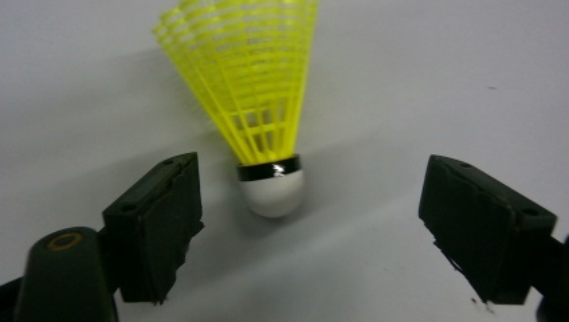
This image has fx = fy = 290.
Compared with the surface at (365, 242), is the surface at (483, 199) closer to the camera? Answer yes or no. Yes
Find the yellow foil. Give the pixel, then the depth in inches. I can't spot any yellow foil.
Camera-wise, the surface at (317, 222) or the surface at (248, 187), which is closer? The surface at (248, 187)
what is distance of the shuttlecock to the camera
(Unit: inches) 4.2 inches
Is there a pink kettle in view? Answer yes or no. No
